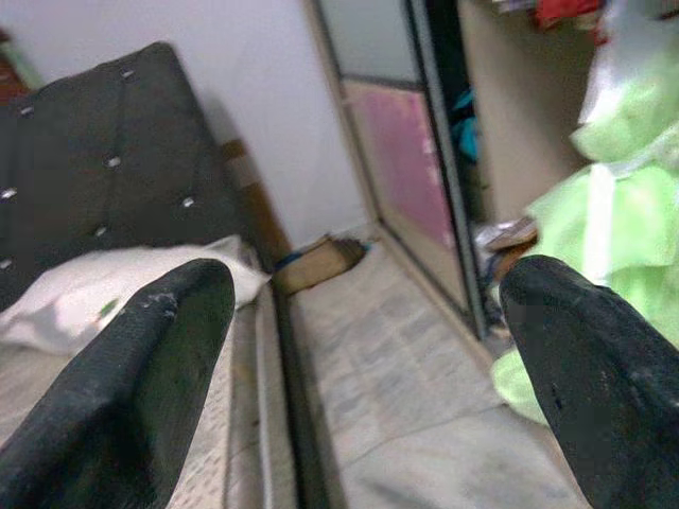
What is the depth value of point 619,240?
Answer:
approx. 583 millimetres
Check whether point 342,368 lies at a greater depth than point 543,303.
Answer:
yes
Which lies at a shorter distance from the camera: point 185,420 or point 63,336?
Answer:
point 185,420
What is the depth value of point 419,407?
Answer:
approx. 1059 millimetres
From where this photo was taken, how far away is point 469,148?
Answer:
approx. 991 millimetres
Could you tell me how far apart point 63,336 and point 469,148 really are?
Answer:
approx. 967 millimetres
